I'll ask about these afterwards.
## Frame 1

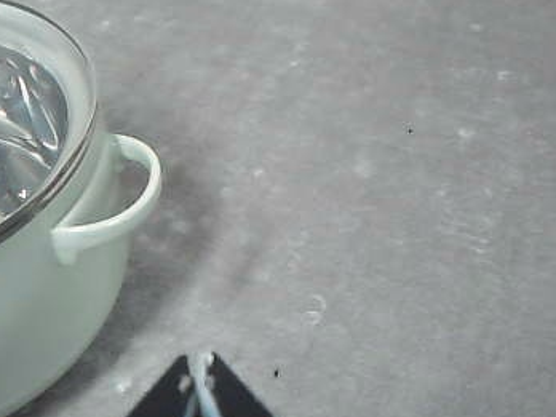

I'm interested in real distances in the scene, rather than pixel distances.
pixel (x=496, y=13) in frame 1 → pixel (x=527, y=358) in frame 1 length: 371 mm
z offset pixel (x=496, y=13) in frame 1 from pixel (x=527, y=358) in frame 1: 259 mm
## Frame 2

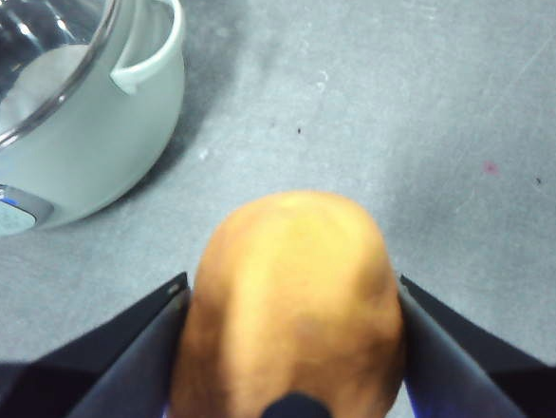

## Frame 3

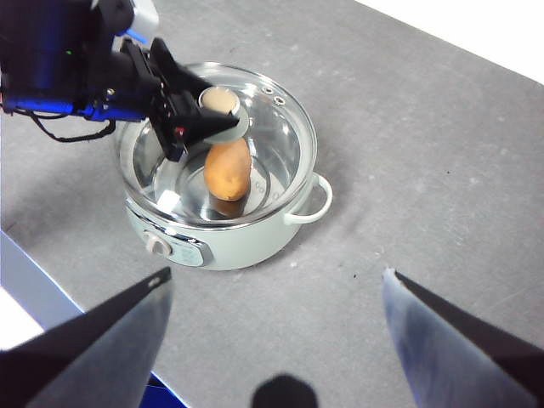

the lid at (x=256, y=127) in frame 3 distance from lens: 527 mm
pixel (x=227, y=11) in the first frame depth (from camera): 678 mm
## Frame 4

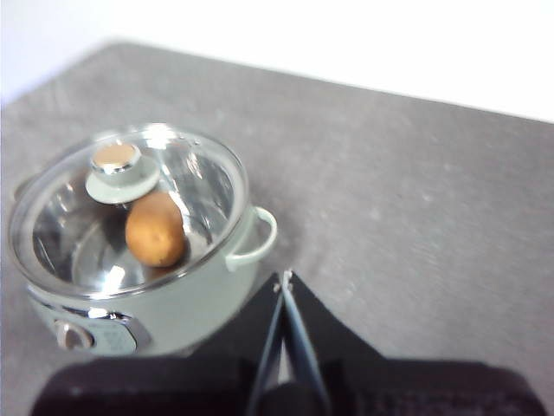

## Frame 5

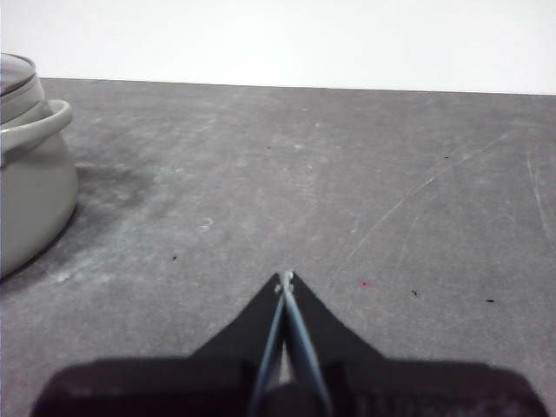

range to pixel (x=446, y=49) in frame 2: 376 mm
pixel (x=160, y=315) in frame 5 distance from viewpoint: 282 mm
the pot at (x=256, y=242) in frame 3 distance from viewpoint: 456 mm
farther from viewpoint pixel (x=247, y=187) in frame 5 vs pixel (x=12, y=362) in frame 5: pixel (x=247, y=187) in frame 5
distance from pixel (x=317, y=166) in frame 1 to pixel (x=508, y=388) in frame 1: 203 mm
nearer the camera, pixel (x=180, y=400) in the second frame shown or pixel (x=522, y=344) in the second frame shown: pixel (x=180, y=400) in the second frame shown
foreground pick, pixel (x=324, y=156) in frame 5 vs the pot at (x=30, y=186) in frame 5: the pot at (x=30, y=186) in frame 5
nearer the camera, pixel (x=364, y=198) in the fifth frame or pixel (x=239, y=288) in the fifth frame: pixel (x=239, y=288) in the fifth frame
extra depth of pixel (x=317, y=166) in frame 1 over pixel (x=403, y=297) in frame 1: 83 mm
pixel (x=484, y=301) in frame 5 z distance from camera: 287 mm
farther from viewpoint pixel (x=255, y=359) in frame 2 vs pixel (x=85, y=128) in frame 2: pixel (x=85, y=128) in frame 2
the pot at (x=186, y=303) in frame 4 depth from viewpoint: 365 mm
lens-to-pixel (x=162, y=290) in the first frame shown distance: 445 mm
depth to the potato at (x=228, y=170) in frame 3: 495 mm
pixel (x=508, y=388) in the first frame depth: 409 mm
